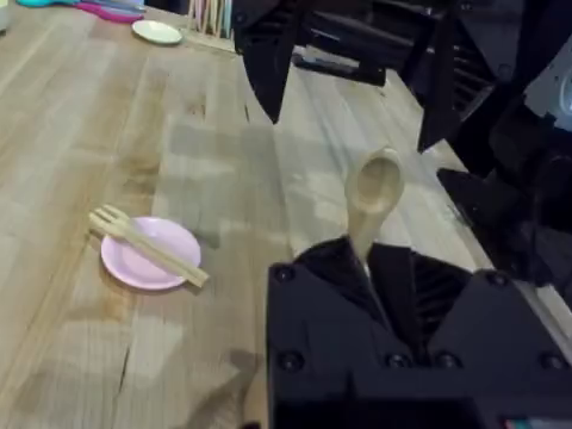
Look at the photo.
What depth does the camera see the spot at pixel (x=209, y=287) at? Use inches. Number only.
14
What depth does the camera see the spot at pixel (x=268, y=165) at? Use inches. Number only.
21
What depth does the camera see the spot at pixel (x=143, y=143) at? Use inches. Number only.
19
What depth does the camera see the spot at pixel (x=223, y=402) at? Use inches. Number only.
11
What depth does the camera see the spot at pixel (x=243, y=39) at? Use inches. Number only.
11
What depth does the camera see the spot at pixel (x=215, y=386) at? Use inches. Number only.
11
